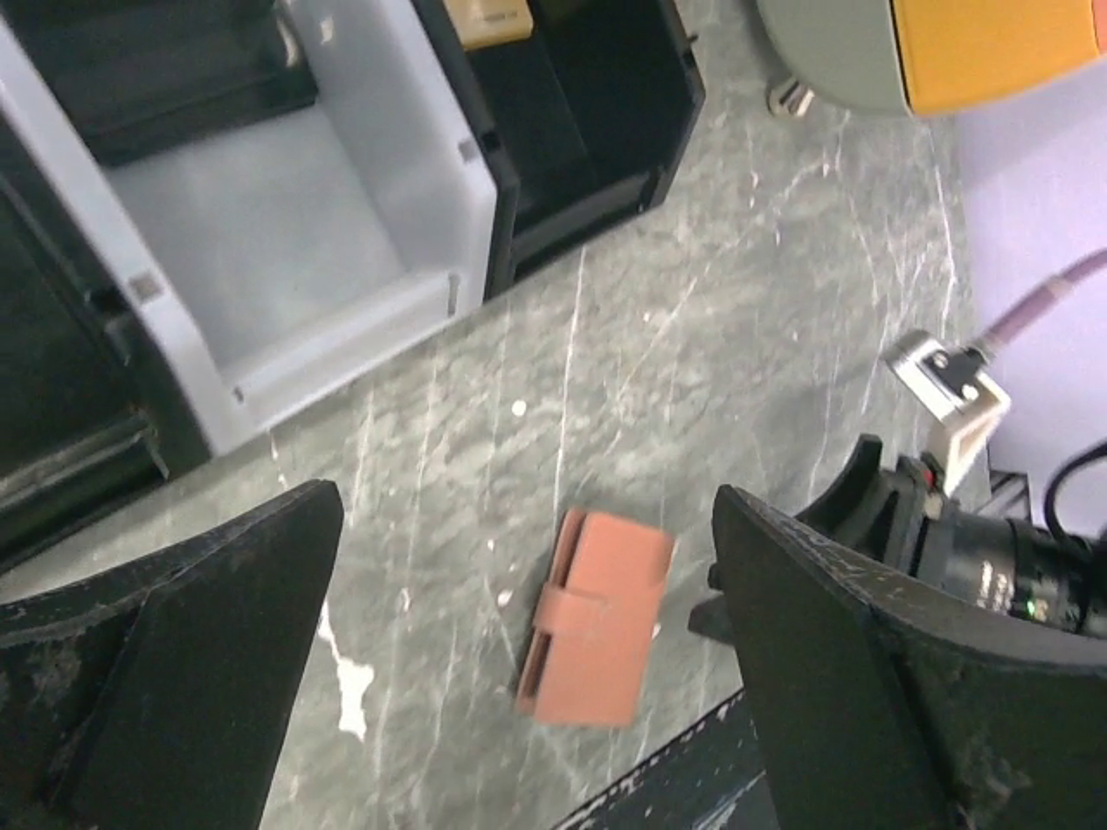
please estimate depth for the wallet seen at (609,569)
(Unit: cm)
Roughly 34.3 cm

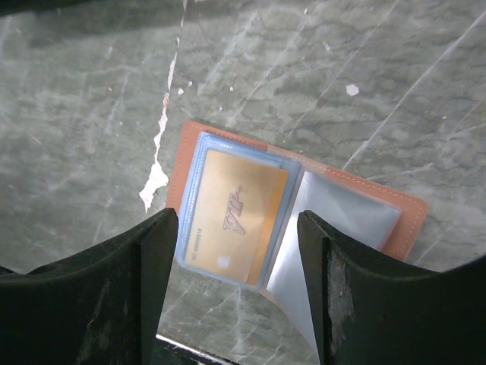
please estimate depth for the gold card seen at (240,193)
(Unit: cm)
Roughly 19.8 cm

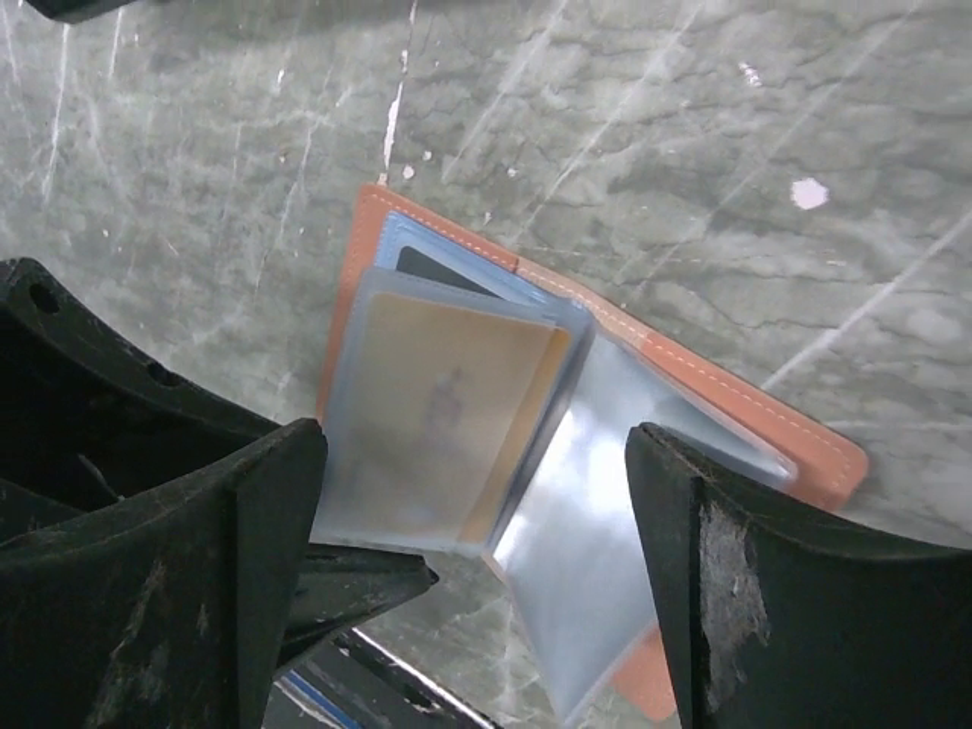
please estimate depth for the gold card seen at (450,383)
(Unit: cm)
Roughly 16.3 cm

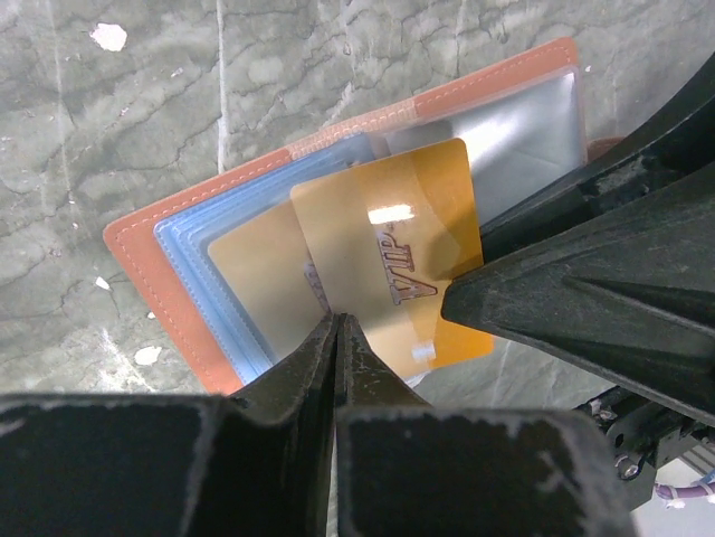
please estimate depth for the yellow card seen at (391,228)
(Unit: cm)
Roughly 14.0 cm

